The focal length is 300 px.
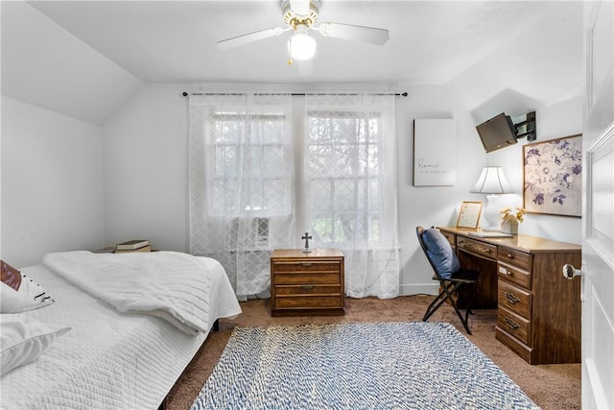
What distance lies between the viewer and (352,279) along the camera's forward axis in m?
3.41

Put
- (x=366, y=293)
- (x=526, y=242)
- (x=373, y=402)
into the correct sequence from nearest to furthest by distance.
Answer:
(x=373, y=402) < (x=526, y=242) < (x=366, y=293)

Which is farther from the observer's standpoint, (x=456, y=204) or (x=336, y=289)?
(x=456, y=204)

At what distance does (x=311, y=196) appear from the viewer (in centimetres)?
337

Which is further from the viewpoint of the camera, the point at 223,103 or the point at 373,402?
the point at 223,103

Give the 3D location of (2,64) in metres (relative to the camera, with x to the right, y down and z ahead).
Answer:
(-2.13, -0.98, 2.10)

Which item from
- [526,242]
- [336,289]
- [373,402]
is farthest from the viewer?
[336,289]

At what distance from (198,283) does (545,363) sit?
95.8 inches

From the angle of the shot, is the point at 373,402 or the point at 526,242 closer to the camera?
the point at 373,402

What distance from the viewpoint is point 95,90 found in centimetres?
289

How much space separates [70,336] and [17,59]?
2.11 m

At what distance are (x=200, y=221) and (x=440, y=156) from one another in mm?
2816

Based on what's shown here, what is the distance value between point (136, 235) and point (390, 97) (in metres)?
3.25

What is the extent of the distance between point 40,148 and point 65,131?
344mm

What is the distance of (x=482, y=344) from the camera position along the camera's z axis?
237 cm

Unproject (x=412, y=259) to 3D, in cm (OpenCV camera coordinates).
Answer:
(123, 64, 352)

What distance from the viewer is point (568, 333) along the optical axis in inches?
82.0

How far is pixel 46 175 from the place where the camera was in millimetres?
2678

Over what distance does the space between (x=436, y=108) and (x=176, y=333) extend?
3.39 metres

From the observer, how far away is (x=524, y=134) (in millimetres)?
2816

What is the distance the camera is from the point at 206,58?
2.75m

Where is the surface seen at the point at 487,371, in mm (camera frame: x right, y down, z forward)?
(1194, 1096, 1985)

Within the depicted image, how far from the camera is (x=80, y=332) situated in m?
1.30
